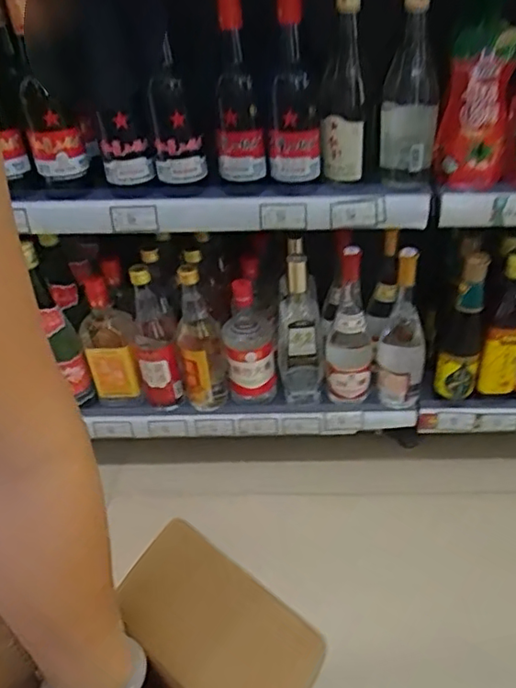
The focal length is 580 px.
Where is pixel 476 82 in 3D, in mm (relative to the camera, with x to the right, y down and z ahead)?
(274, -327, 715)

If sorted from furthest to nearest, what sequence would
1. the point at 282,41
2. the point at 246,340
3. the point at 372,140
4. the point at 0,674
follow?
the point at 246,340 > the point at 372,140 > the point at 282,41 > the point at 0,674

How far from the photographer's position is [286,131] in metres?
0.741

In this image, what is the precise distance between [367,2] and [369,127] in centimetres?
14.0

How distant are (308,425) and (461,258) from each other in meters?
0.361

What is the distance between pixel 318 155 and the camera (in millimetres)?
767

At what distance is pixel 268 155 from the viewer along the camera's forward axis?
2.548 ft

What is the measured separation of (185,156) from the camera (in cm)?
78.1

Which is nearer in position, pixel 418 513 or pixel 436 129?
pixel 436 129

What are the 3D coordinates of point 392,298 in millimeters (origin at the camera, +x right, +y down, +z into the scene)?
(216, -73, 916)

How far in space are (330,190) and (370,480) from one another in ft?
1.685

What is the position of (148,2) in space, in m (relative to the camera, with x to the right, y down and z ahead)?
(-0.123, -0.389, 0.690)

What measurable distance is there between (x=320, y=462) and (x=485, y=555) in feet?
1.030

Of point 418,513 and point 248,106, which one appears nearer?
point 248,106

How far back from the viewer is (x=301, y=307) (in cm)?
89.4

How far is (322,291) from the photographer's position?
97.8 centimetres

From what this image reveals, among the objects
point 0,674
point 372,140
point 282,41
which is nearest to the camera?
point 0,674

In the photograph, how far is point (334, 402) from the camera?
0.959 metres

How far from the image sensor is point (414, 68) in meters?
0.720

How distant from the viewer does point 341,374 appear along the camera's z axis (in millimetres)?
912

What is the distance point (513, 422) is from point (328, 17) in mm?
652

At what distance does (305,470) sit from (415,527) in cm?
21.5

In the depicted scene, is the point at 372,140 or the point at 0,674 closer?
the point at 0,674
